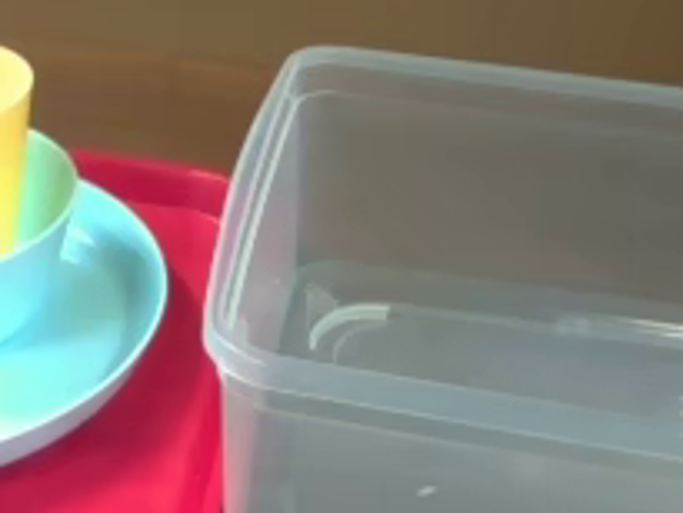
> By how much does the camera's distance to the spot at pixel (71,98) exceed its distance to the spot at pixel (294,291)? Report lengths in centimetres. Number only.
13.9
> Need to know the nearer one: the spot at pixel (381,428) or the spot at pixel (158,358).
spot at pixel (381,428)
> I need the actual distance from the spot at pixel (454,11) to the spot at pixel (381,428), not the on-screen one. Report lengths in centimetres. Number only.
39.2
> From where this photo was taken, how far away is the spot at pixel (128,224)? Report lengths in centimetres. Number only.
42.4
